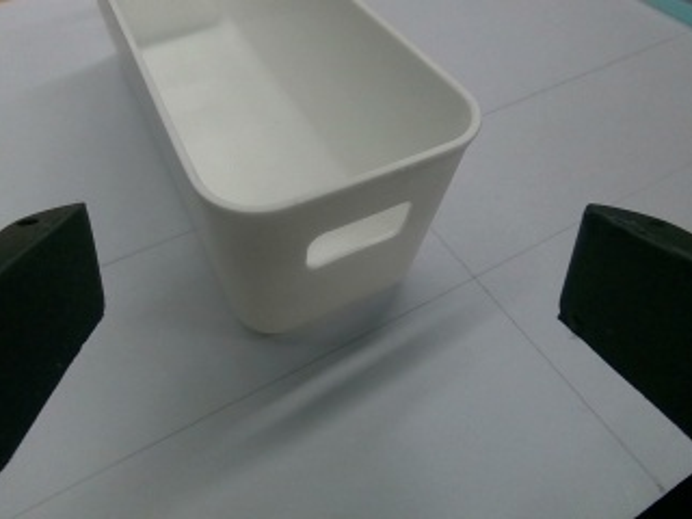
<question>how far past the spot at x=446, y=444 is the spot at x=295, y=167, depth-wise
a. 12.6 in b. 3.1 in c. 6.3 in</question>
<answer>b</answer>
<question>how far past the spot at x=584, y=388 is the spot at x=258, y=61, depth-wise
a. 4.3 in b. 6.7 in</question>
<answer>a</answer>
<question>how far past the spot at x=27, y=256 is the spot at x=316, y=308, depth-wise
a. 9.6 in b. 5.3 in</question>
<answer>b</answer>
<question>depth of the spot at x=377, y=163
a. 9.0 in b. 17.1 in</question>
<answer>a</answer>
